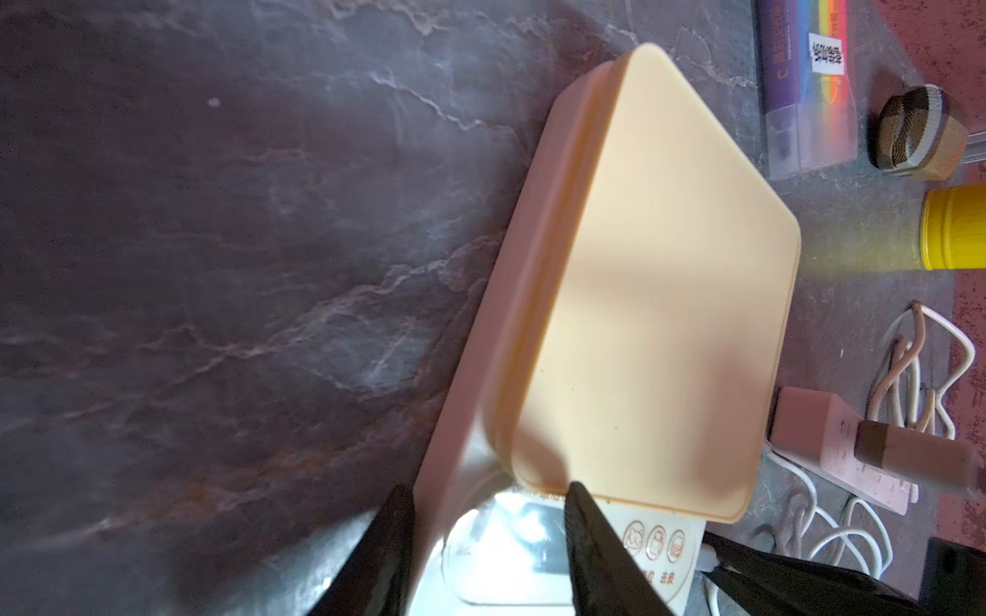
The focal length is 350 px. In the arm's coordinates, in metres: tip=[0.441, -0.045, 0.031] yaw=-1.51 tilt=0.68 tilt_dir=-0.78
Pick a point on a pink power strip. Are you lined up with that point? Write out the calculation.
Pink power strip: at (816, 422)
Where the gripper would land if it went straight down: (489, 501)
Offset right in the image ≈ 0.233 m
Offset up in the image ≈ -0.023 m (measured in the arm's xy plane; from this camera angle, the point appears above the landing spot)
Image right, in the arm's axes = (cos(yaw), sin(yaw)) = (cos(-1.51), sin(-1.51)) = (0.061, -0.998)
Image up, in the arm's axes = (-sin(yaw), cos(yaw)) = (0.998, 0.061)
Move = offset right · image right + offset up · image up = 0.233 · (0.061, -0.998) + (-0.023) · (0.998, 0.061) = (-0.009, -0.234) m
Target = tip + move = (0.441, -0.045) + (-0.009, -0.234) = (0.432, -0.279) m
Distance to move = √((-0.009)² + (-0.234)²) = 0.234 m
Lined up (within 0.02 m)? 0.234 ≥ 0.02, so no
